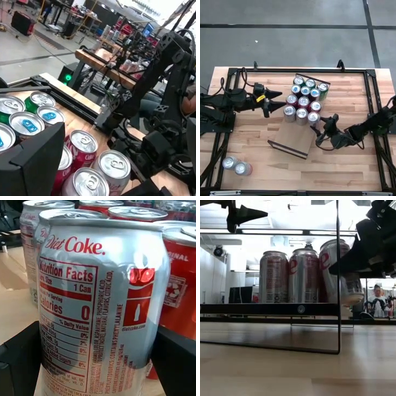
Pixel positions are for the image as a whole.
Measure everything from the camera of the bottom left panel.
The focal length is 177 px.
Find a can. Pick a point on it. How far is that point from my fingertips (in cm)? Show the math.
Where the fingertips would meet: at (99, 328), depth ≈ 10.9 cm
Can: at (94, 298), depth ≈ 6.4 cm
Forward = object depth - fingertip depth = 6.4 - 10.9 = -4.5 cm
Right of the fingertips ≈ -0.6 cm
Down from the fingertips ≈ -1.9 cm
Straight-line distance = √(forward² + right² + down²) = √((-4.5)² + (-0.6)² + (-1.9)²) = 4.9 cm
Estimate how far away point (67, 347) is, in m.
0.073
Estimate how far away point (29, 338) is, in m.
0.078
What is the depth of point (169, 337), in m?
0.082
